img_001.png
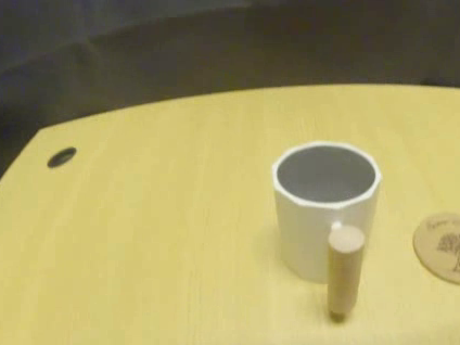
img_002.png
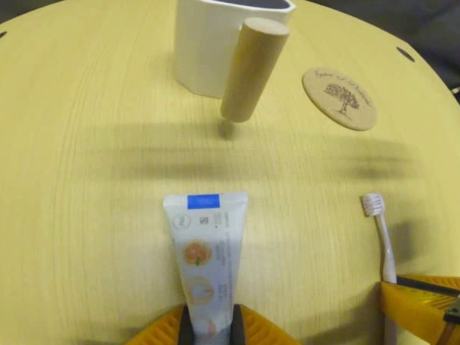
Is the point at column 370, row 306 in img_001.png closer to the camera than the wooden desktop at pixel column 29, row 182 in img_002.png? No.
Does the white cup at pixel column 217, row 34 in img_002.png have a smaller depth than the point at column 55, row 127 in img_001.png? Yes.
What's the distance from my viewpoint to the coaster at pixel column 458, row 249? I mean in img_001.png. About 25.6 cm.
